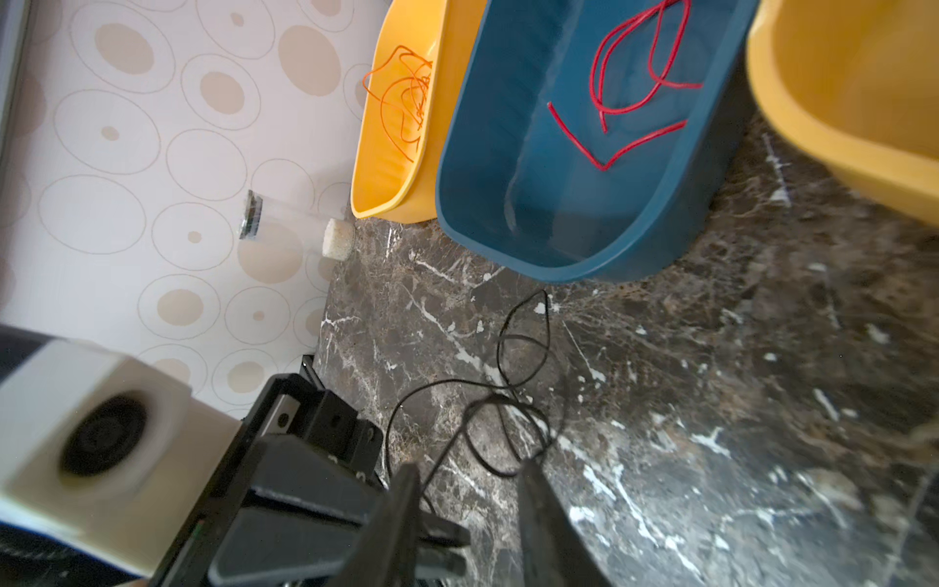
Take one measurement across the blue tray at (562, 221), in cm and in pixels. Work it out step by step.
Actual size: about 16.1 cm
Edge pixels: (447, 141), (739, 141)
Size in pixels = 739 - 447 = 292 px
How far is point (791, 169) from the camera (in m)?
0.14
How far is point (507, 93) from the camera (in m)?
0.24
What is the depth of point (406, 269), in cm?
38.8
